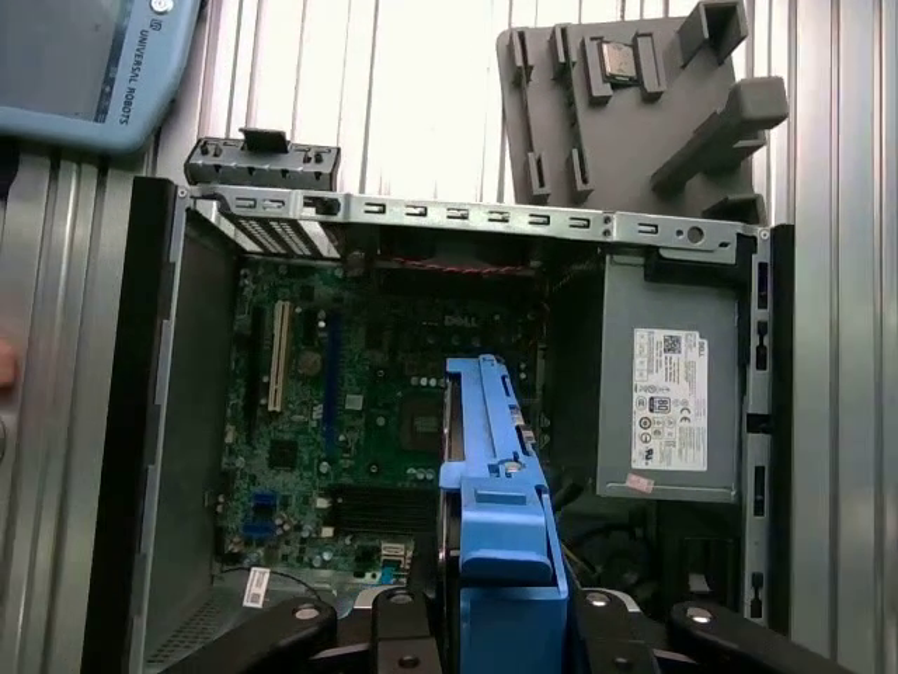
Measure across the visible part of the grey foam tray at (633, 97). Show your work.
Physical size ≈ 21.0 cm
Opposite edges: (505, 136), (784, 96)
Size in pixels = sqrt((784 - 505)^2 + (136 - 96)^2) = 282 px
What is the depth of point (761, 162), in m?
0.489
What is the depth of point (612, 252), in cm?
31.2
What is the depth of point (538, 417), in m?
0.428
